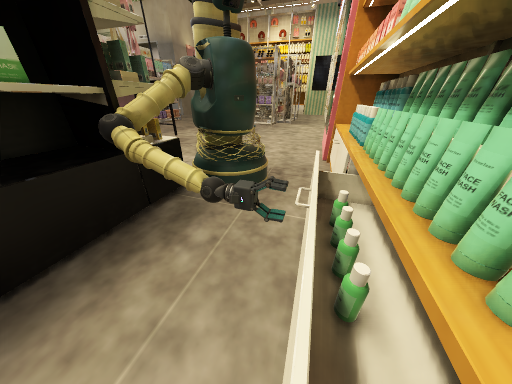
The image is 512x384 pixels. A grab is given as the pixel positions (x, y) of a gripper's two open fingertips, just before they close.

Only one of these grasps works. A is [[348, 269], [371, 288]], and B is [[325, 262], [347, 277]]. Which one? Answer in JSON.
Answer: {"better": "A", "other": "finger_hits_object"}

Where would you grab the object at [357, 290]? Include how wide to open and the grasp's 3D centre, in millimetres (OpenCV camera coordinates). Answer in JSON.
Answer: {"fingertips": [[345, 272], [371, 287]], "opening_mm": 53, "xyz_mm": [223, 192, 394]}

